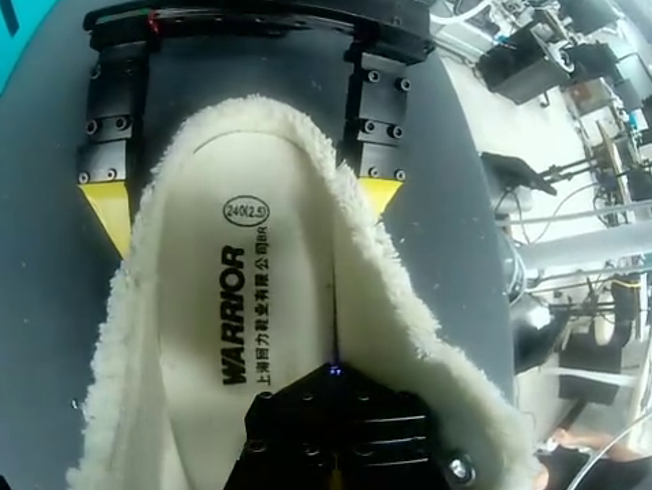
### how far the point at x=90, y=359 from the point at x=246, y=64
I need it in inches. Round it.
Approximately 9 in

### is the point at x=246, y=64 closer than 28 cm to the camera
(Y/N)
Y

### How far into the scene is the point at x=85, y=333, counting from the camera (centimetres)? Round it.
Approximately 10 cm

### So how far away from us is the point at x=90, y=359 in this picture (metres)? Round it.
Approximately 0.10 m

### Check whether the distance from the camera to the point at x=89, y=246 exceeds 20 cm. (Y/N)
N

